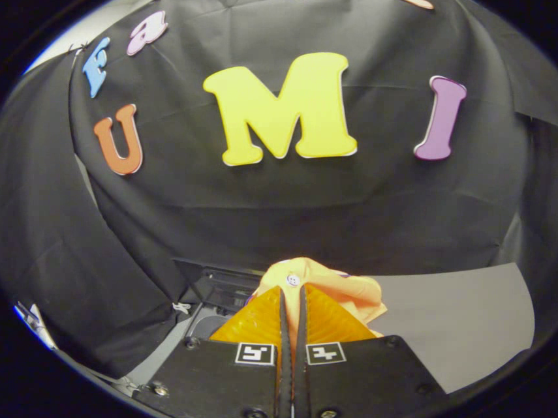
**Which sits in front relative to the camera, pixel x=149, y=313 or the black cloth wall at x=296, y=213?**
The black cloth wall at x=296, y=213

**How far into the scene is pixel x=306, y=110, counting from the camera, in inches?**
18.0 inches

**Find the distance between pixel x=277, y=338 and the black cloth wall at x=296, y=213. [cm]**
58.7 centimeters

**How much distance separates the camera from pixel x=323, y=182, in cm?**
57.9 centimeters

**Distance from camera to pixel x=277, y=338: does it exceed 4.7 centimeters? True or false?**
True

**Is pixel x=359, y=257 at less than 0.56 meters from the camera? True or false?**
False

